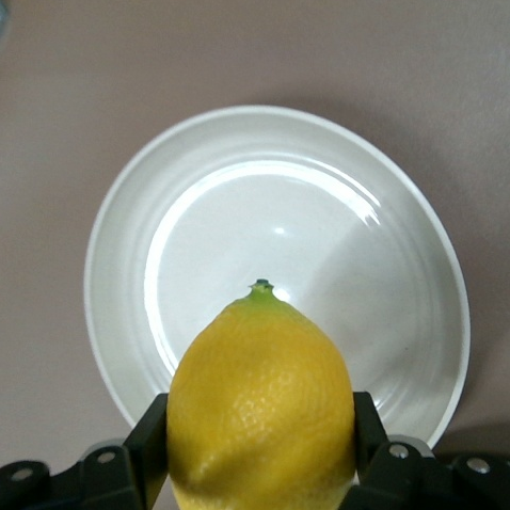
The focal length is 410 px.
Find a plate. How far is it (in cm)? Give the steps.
Pixel: (244, 193)
Opposite edges: (87, 257), (463, 283)
Apparent size = √((463 − 87)² + (283 − 257)²) = 377 px
Physical size ≈ 18.8 cm
Distance = focal length × physical size ÷ apparent size = 410 × 18.8 ÷ 377 = 20.4 cm
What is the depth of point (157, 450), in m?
0.13
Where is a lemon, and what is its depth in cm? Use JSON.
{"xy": [259, 417], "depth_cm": 11.2}
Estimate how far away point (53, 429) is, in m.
0.30
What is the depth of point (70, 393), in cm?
28.9
